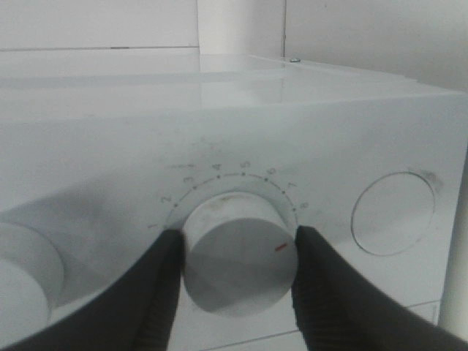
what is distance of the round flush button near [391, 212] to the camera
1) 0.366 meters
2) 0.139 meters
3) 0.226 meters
2

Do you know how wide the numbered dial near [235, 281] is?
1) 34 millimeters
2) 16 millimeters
1

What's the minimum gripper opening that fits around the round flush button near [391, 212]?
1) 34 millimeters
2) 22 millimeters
1

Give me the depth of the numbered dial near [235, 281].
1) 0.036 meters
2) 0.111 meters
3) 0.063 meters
2

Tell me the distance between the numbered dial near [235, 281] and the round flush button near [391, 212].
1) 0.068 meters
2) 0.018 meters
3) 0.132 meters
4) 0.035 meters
1

